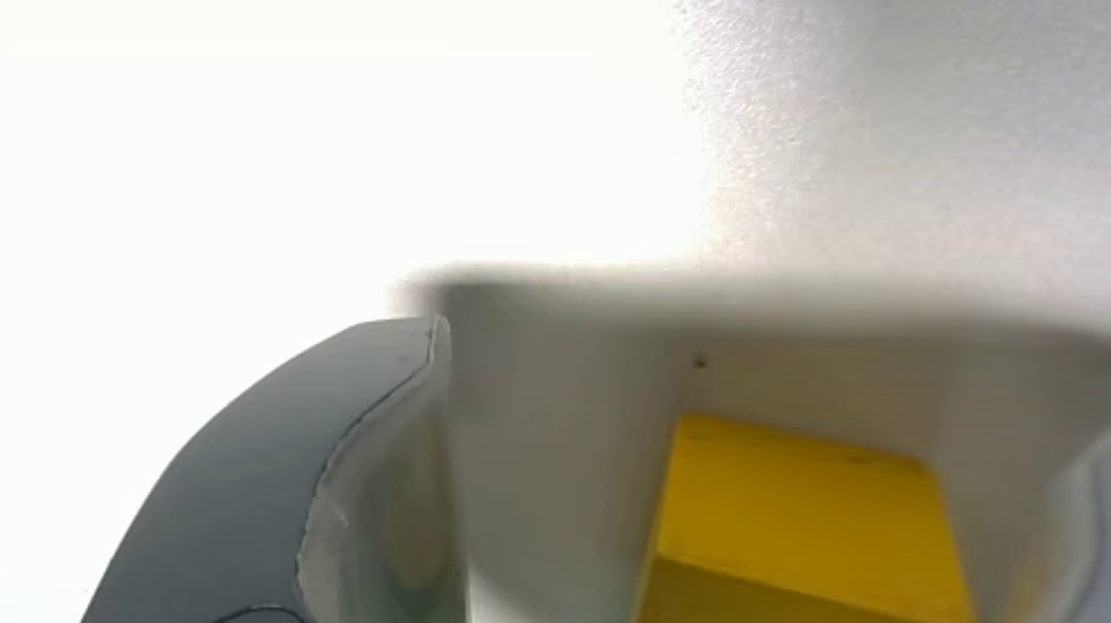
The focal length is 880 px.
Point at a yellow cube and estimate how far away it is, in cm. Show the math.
Location: (806, 567)
Edge pixels: (654, 544), (972, 608)
Size in the image = √((972 - 654)² + (608 - 544)²) = 324 px
Physical size ≈ 4.2 cm
Depth = focal length × physical size / size in the image = 880 × 4.2 / 324 = 11.4 cm
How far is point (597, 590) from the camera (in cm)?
17.4
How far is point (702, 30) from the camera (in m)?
0.118
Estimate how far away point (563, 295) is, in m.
0.144
